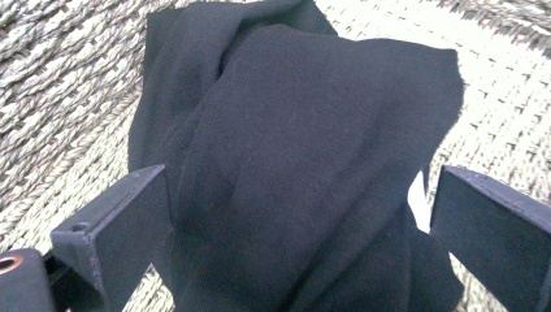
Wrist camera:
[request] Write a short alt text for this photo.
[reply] A dark piece of fabric lies on a pale woven surface between two gripper fingers.
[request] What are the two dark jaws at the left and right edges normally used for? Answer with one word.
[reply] Gripping
[request] Say the depth of the black cloth at 306,161. I need it in centimeters. Tell me briefly.
[reply] The camera is 9.6 cm from the black cloth at 306,161.
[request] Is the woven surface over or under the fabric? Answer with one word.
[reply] Under
[request] Given pixel 411,63 and pixel 384,265, return the one farther from the camera. Tell me briefly.
[reply] Pixel 411,63 is deeper.
[request] How far off is pixel 156,159 from the black cloth at 306,161, in centimeters? Tell me briefly.
[reply] Approximately 7.5 cm.
[request] Which one is closer up, pixel 156,159 or pixel 356,148? Tell me briefly.
[reply] The nearer one is pixel 356,148.
